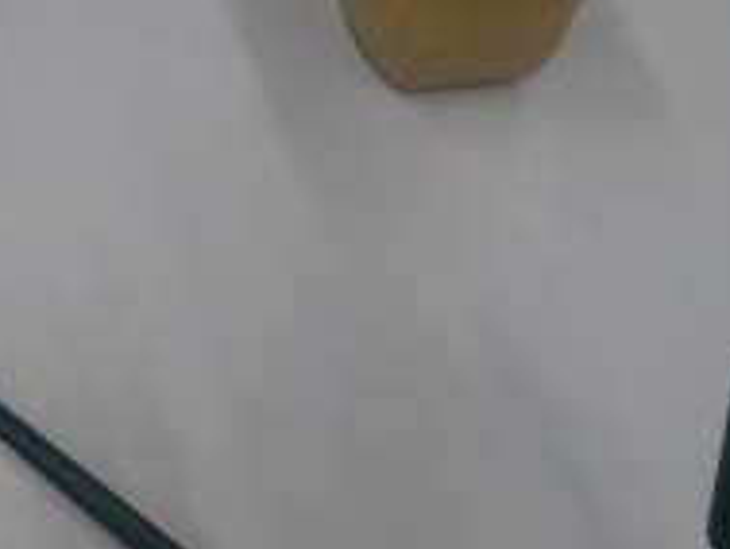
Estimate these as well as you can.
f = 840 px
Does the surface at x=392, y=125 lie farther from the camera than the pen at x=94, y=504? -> yep
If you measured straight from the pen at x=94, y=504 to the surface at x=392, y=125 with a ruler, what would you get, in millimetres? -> They're about 141 millimetres apart.
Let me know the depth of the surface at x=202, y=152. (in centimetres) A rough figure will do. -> It's 24 centimetres away.
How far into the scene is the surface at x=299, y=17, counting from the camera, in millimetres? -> It's roughly 267 millimetres from the lens.
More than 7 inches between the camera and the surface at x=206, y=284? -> yep
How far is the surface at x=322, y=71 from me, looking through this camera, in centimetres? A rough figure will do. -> 26 centimetres, roughly.
